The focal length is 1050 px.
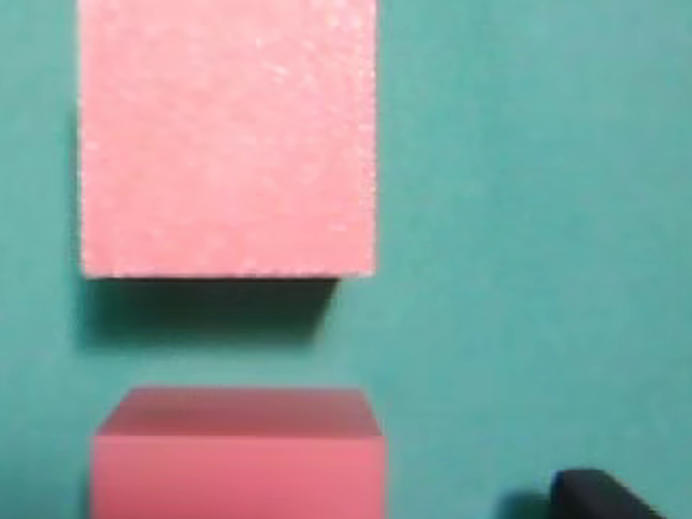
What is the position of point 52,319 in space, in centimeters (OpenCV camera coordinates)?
(-3.8, 0.8, 13.4)

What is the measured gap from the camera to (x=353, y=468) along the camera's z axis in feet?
0.352

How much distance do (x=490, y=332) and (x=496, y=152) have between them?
23mm

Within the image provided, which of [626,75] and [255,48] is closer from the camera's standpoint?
[255,48]

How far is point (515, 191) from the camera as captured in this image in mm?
137

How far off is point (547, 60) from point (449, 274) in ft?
0.099

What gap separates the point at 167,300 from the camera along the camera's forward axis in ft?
0.443

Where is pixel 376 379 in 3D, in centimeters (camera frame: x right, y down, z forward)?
(0.4, 1.6, 13.8)

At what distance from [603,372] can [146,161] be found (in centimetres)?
6.8

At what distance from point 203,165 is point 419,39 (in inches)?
1.70

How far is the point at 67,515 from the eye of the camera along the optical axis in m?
0.136

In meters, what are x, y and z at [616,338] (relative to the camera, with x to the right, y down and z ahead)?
(0.035, 0.010, 0.139)

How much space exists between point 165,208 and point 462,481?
0.059 metres

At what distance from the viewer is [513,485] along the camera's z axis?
0.139 meters

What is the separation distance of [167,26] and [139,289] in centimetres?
4.2

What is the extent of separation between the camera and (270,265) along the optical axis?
0.347 feet

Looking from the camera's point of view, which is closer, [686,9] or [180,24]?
[180,24]

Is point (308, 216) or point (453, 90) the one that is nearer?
point (308, 216)

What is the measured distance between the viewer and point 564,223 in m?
0.138

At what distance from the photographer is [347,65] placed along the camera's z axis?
0.105 m

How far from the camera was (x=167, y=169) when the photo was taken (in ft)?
0.343
